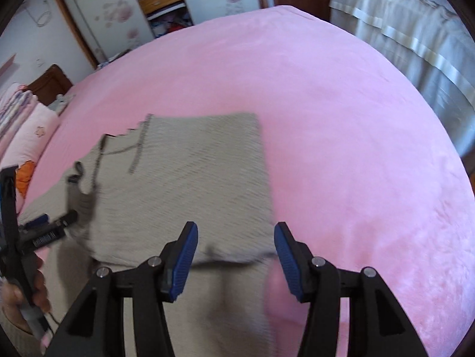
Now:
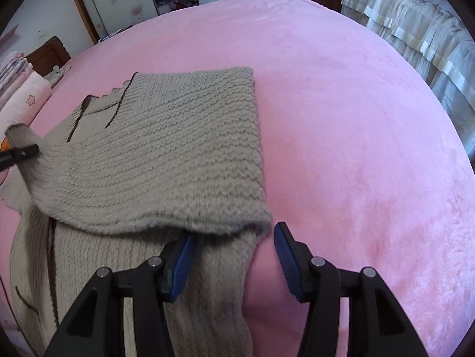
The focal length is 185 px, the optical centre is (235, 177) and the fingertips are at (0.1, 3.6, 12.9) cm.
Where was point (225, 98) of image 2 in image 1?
[237, 146]
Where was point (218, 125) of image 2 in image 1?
[235, 176]
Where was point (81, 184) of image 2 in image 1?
[120, 226]
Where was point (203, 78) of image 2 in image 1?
[216, 125]
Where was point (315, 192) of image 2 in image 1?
[313, 221]
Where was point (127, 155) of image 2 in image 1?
[160, 200]
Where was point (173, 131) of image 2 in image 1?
[196, 179]
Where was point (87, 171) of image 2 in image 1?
[123, 214]
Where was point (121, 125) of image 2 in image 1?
[146, 170]
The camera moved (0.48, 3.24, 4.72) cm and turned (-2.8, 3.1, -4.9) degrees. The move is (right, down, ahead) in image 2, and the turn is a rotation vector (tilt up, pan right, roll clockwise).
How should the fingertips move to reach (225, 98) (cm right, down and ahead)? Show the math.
In image 1: (237, 146)
Lens distortion: too large to triangulate
Estimated depth ≈ 18.1 cm
Right of the camera ≈ -1.1 cm
Down from the camera ≈ -8.3 cm
Offset = (right, down, depth) − fingertips = (-1.1, -8.3, 18.1) − (0.1, 3.6, 12.9) = (-1.2, -11.9, 5.2) cm
If I closed now, would that point be between the fingertips? no
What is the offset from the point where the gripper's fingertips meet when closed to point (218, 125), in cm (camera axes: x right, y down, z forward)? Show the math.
In image 1: (235, 176)
Lens distortion: small
With the camera's turn undone = (235, 176) rotated by (2.8, -3.1, 4.9) degrees = (225, 167)
Disparity in y = 167 − 125 = 42 px
Pixels from centre = 167 − 177 = -10 px
Depth = (focal length × move down − pixels from centre × move ahead) ÷ disparity = (185 × 3.24 − (-10) × 4.72) ÷ 42 = (599.4 − (-47.2)) ÷ 42 = 646.6 ÷ 42 = 15.4 cm
Right of the camera = (x − centre x) × depth ÷ focal length = (218 − 235) × 15.4 ÷ 185 = -1.4 cm
Down from the camera = (y − centre y) × depth ÷ focal length = (125 − 177) × 15.4 ÷ 185 = -4.3 cm
Offset = (right, down, depth) − fingertips = (-1.4, -4.3, 15.4) − (0.1, 3.6, 12.9) = (-1.5, -7.9, 2.5) cm
If I closed now, would that point be between the fingertips? no
